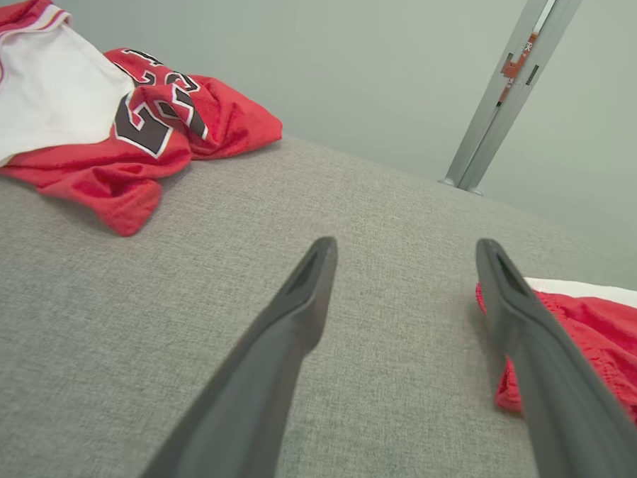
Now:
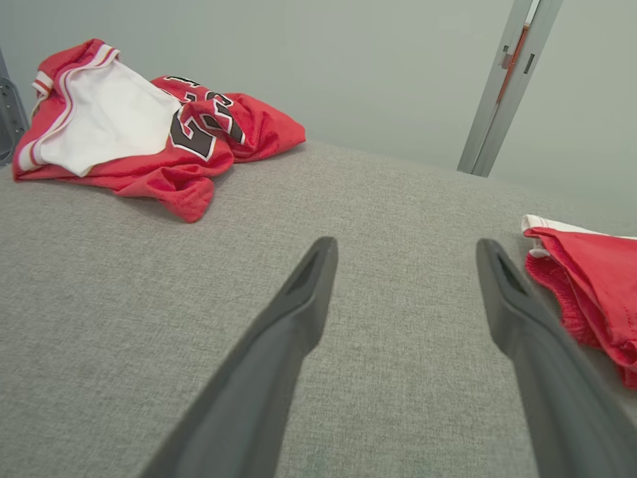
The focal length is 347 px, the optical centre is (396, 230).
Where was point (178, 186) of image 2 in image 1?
[114, 190]
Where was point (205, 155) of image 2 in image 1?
[154, 151]
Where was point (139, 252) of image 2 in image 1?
[53, 273]
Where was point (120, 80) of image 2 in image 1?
[66, 49]
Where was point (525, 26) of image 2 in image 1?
[533, 34]
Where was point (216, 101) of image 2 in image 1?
[176, 87]
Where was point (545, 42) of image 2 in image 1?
[553, 52]
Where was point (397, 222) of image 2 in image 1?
[375, 249]
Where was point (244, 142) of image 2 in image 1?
[206, 137]
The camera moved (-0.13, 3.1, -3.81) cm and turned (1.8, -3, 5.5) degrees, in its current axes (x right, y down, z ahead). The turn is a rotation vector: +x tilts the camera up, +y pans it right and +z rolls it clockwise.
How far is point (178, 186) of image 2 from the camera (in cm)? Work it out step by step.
Match in image 1: (114, 190)
Lens distortion: too large to triangulate
Depth by eye: about 26.3 cm
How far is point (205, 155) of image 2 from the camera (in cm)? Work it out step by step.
Match in image 1: (154, 151)
Lens distortion: small
Corrected for the turn = (154, 151) rotated by (-1.8, 3, -5.5) degrees = (176, 187)
Parallax in y = 187 - 155 = 32 px
Pixels from centre = 187 - 230 = -43 px
Depth = (focal length * move down - pixels from centre * move ahead) / parallax = (347 * 3.1 - (-43) * (-3.81)) / 32 = (1075.7 - 163.83) / 32 = 911.87 / 32 = 28.5 cm
